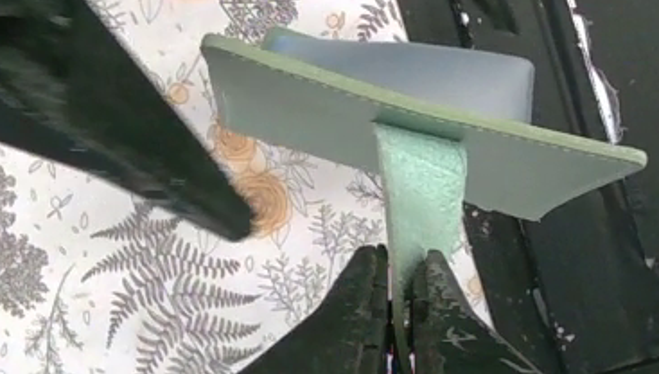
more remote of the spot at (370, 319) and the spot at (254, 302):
spot at (254, 302)
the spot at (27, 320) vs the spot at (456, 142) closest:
spot at (456, 142)
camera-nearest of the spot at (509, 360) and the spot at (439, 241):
spot at (509, 360)
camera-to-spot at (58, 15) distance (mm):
179
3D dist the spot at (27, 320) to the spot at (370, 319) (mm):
442
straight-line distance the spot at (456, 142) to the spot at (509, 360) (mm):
95
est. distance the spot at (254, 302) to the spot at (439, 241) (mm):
334
